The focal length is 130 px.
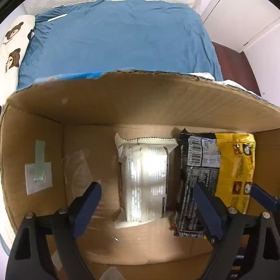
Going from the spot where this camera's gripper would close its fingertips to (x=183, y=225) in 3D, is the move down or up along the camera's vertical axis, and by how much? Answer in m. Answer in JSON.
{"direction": "down", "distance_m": 0.066}

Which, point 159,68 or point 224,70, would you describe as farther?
point 224,70

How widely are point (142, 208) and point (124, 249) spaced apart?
0.10 meters

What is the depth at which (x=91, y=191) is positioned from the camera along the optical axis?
9.1 centimetres

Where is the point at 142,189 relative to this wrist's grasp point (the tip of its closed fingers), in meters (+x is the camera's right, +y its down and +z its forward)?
(-0.004, 0.011, 0.005)

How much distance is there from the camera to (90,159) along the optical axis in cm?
15.6

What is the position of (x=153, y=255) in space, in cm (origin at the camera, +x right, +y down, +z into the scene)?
(2.0, 18.4, 15.2)

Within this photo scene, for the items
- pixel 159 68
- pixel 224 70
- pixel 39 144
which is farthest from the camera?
pixel 224 70

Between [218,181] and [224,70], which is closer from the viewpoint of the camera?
[218,181]

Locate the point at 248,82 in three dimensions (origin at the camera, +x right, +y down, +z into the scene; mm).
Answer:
(1399, -786, 1164)

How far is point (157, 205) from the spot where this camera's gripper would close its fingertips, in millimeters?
34

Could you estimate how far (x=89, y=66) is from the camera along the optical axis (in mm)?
530

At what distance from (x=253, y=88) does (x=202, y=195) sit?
6.417ft

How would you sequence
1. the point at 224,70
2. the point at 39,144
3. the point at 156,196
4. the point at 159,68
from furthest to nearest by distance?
the point at 224,70 > the point at 159,68 > the point at 156,196 > the point at 39,144

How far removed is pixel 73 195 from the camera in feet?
0.49

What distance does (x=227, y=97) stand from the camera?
3.00 inches

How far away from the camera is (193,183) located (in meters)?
0.14

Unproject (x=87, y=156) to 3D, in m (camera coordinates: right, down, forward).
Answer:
(-0.067, 0.020, 0.156)

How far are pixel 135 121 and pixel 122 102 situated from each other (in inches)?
2.05

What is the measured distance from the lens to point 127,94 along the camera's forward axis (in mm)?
84

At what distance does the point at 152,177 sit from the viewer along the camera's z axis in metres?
0.14

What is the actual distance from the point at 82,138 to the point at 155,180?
104mm

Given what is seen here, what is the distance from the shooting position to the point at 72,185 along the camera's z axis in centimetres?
15.2

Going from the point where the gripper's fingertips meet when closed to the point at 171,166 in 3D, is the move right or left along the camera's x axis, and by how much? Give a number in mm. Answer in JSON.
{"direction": "right", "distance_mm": 32}

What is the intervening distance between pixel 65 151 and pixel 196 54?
74.0 cm

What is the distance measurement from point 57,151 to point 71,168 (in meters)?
0.03

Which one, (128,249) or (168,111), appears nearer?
(168,111)
